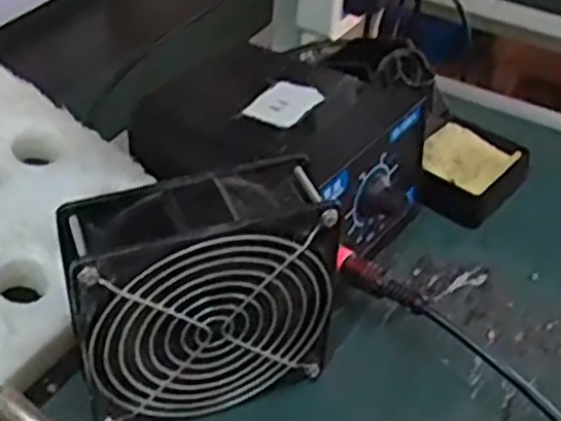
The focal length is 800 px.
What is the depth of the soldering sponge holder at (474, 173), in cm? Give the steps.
Edges: (424, 140), (520, 186)
Actual span ≈ 7.0 cm
Span in the image = √((520 - 424)² + (186 - 140)²) = 106 px
Depth = focal length × actual span / span in the image = 800 × 7.0 / 106 = 52.8 cm
